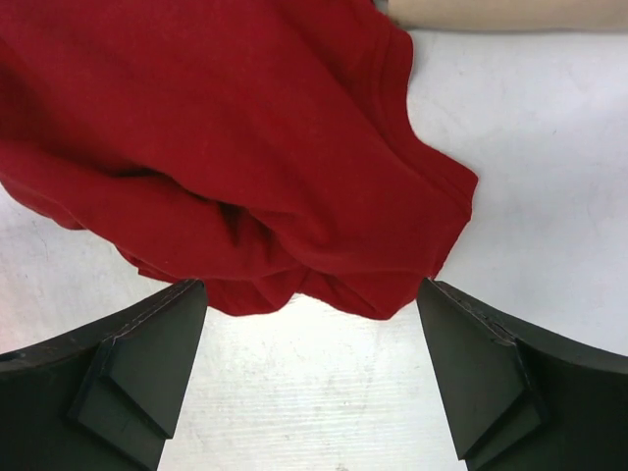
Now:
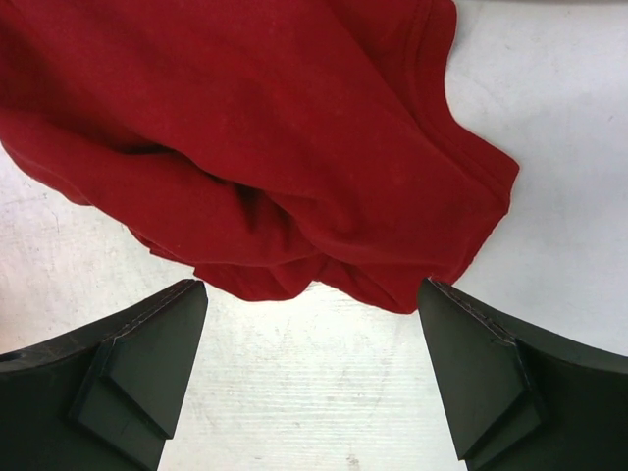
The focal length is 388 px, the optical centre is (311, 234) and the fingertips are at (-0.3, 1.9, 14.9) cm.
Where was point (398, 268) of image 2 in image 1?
[374, 276]
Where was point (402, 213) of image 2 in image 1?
[374, 223]
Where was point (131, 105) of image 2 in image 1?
[122, 134]
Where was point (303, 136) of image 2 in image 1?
[281, 156]
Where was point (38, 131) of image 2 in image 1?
[33, 160]
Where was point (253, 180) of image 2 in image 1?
[235, 197]
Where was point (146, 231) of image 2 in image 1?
[135, 249]
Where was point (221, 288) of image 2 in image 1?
[208, 305]
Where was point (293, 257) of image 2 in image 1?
[275, 270]
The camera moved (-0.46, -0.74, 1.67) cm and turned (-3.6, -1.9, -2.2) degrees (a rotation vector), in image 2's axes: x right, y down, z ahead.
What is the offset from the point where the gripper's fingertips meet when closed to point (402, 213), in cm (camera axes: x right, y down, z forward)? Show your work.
In image 1: (374, 223)
Lens distortion: small
With the camera's turn undone = (374, 223) rotated by (3.6, 1.9, 2.2) degrees = (388, 201)
Shift in x = 388 − 402 = -14 px
Pixels from centre = 388 − 311 = 77 px
Depth = (focal length × move right − pixels from centre × move ahead) / shift = (388 × (-0.46) − 77 × 1.67) / (-14) = (-178.48 − 128.59) / (-14) = -307.07 / (-14) = 21.9 cm
Right of the camera = (x − centre x) × depth / focal length = (402 − 311) × 21.9 / 388 = 5.1 cm
Down from the camera = (y − centre y) × depth / focal length = (213 − 234) × 21.9 / 388 = -1.2 cm
From the fingertips = (right, down, depth) − fingertips = (5.1, -1.2, 21.9) − (-0.3, 1.9, 14.9) = (5.4, -3.1, 7.0) cm
Between the fingers? no
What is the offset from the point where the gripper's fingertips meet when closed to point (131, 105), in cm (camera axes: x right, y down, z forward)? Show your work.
In image 1: (122, 134)
Lens distortion: small
With the camera's turn undone = (122, 134) rotated by (3.6, 1.9, 2.2) degrees = (139, 102)
Shift in x = 139 − 131 = 8 px, too small to triangulate
Estimated depth ≈ 19.8 cm
Right of the camera = (x − centre x) × depth / focal length = (131 − 311) × 19.8 / 388 = -9.2 cm
Down from the camera = (y − centre y) × depth / focal length = (105 − 234) × 19.8 / 388 = -6.6 cm
From the fingertips = (right, down, depth) − fingertips = (-9.2, -6.6, 19.8) − (-0.3, 1.9, 14.9) = (-8.9, -8.5, 4.9) cm
Between the fingers? no
